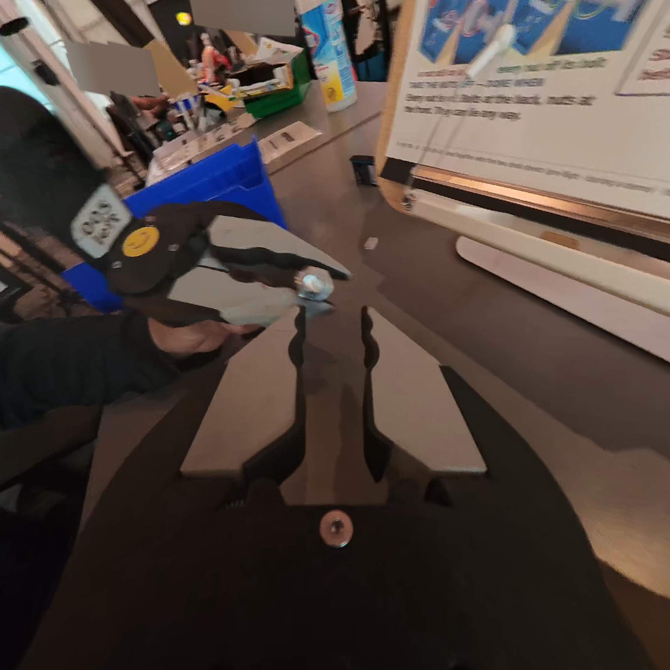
Q1. Give the depth of the blue bin at <217, 177> relative to the camera. Reply in plain English.
A1. 48.8 centimetres from the camera.

Q2. Does the spot at pixel <191, 154> appear closer to the camera than the nut at <314, 284> in this picture? (Y/N)
A2. N.

Q3. is the spot at pixel <126, 415> further away than 20 centimetres from cam
(Y/N)
A3. Y.

Q4. What's the distance between the blue bin at <217, 177> and the nut at <314, 284>? Reply in plain English.
A4. The distance is about 47.3 centimetres.

Q5. How far off is the spot at pixel <446, 92> from the spot at pixel <126, 415>? Reply in plain English.
A5. Roughly 40.5 centimetres.

